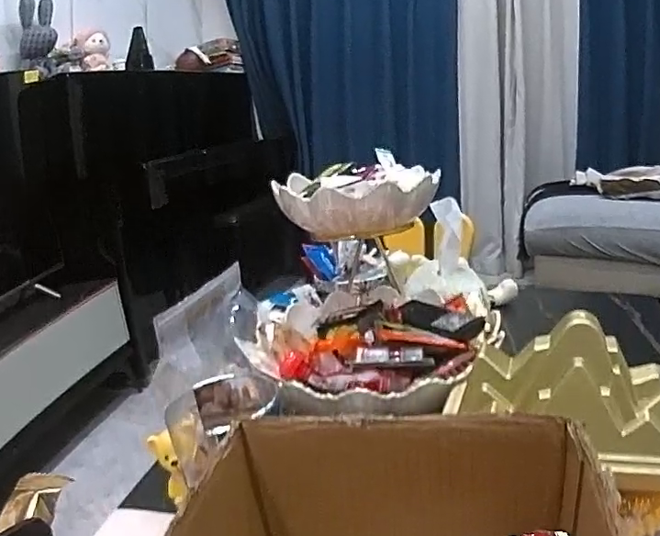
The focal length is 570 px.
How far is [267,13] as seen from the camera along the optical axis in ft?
8.810

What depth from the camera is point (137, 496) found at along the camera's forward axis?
0.568 metres

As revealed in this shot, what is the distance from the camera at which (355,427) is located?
36.3 cm

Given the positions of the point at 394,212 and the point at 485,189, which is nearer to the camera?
the point at 394,212

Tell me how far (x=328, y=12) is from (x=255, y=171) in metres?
0.885

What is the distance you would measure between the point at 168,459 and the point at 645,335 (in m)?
0.729

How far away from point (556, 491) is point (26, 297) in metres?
1.797

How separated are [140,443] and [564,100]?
7.383 feet

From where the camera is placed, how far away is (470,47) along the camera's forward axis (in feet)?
8.050

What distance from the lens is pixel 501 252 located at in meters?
2.589

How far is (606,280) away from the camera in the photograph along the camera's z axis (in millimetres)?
1753

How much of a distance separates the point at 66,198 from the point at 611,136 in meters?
2.274

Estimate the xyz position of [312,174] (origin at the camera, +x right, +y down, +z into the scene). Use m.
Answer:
(-0.097, -0.456, 2.751)

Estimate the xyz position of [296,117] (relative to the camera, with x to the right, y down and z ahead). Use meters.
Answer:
(-0.189, -0.752, 2.770)

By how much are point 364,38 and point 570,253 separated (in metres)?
1.463

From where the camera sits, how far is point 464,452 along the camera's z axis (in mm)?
349

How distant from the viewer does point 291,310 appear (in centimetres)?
71.4

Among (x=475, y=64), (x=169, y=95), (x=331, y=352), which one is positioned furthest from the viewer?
(x=475, y=64)

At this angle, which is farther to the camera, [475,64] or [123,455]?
[475,64]

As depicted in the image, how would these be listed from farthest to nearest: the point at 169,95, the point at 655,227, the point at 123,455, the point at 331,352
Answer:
the point at 169,95, the point at 655,227, the point at 123,455, the point at 331,352

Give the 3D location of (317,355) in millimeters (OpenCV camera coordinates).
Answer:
(-13, 89, 577)

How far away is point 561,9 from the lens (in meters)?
2.326

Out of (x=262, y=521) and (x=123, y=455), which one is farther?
(x=123, y=455)
